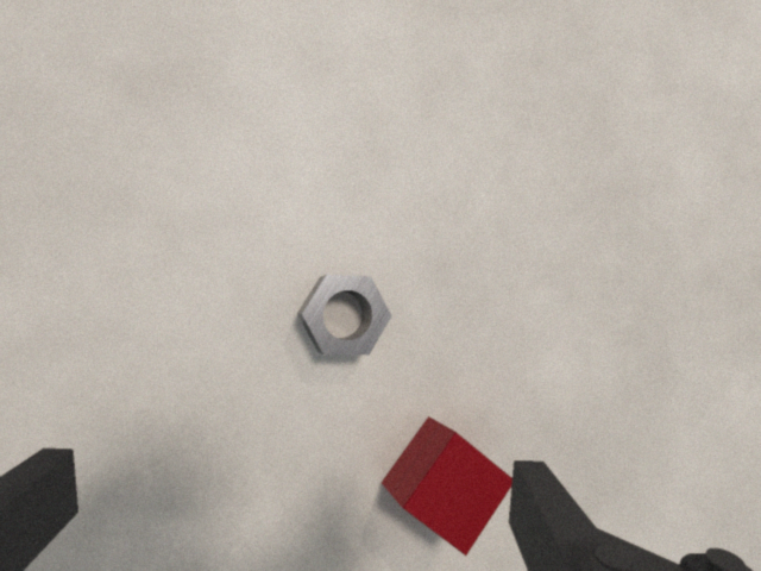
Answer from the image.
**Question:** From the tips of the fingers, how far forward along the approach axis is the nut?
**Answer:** For the fingertips to be even with the nut, the arm must advance 115 mm.

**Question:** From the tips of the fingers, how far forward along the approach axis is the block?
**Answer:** For the fingertips to be even with the block, the arm must advance 91 mm.

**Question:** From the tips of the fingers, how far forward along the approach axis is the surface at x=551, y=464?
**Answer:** For the fingertips to be even with the surface at x=551, y=464, the arm must advance 137 mm.

